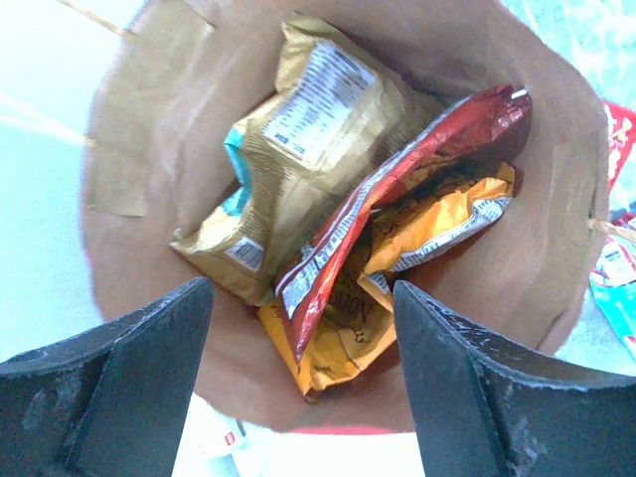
### Estimate depth: pixel [423, 323]. Give it in millimetres. Number only.
117

### If I'm looking through this camera, how far away is pixel [494, 186]? Give it in millimetres. Number only.
265

### How long would a straight line from pixel [459, 191] to pixel [494, 186] be? Give it in millimetres. Number only.
23

### What's the distance to pixel [449, 38] from the camera position? Give it in millimetres. Number only.
270

